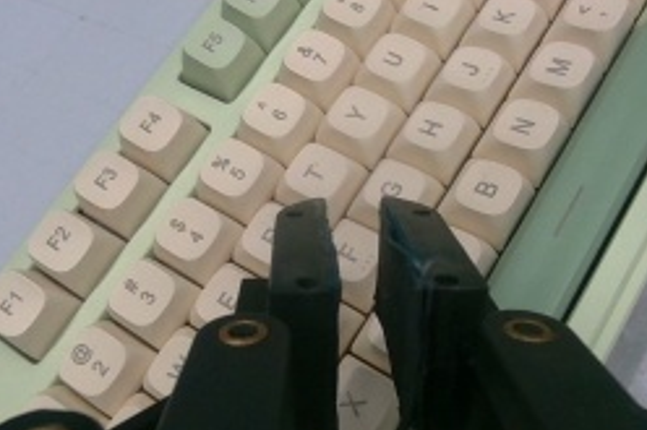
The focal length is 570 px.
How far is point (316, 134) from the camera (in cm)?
14.6
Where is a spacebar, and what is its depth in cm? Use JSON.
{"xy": [543, 264], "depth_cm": 12.1}
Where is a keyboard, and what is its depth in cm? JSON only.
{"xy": [517, 97], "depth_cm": 14.0}
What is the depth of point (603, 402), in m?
0.064
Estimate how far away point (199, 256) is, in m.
0.135
